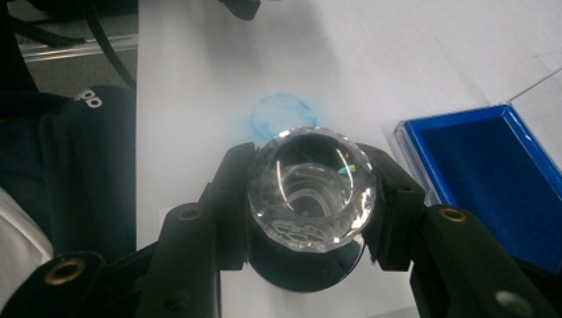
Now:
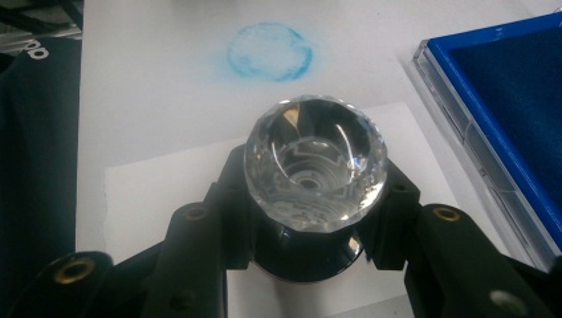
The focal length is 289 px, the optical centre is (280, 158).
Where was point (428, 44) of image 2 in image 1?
[405, 124]
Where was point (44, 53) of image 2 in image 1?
[98, 102]
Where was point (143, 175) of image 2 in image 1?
hidden
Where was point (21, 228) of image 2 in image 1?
[89, 250]
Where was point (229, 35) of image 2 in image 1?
[253, 103]
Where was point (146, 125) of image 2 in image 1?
[187, 174]
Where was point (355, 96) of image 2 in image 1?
hidden
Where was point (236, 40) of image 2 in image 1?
[258, 108]
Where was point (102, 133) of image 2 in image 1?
[154, 179]
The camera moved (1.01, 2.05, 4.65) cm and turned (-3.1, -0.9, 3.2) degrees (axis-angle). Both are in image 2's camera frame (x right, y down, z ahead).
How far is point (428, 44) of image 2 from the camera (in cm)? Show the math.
In image 1: (405, 124)
Lens distortion: small
Without the rotation = (405, 124) rotated by (3.1, 0.9, -3.2) degrees = (409, 101)
Parallax in y = 101 − 44 = 57 px
Pixels from centre = 101 − 158 = -57 px
Depth = (focal length × move down − pixels from centre × move ahead) ÷ parallax = (289 × 2.05 − (-57) × 4.65) ÷ 57 = (592.45 − (-265.05)) ÷ 57 = 857.5 ÷ 57 = 15.0 cm
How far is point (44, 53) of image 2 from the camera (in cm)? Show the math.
In image 1: (98, 102)
Lens distortion: small
Without the rotation = (98, 102) rotated by (3.1, 0.9, -3.2) degrees = (99, 96)
Parallax in x = 99 − 44 = 55 px
Pixels from centre = 99 − 280 = -181 px
Depth = (focal length × move right − pixels from centre × move ahead) ÷ parallax = (289 × 1.01 − (-181) × 4.65) ÷ 55 = (291.89 − (-841.65)) ÷ 55 = 1133.54 ÷ 55 = 20.6 cm
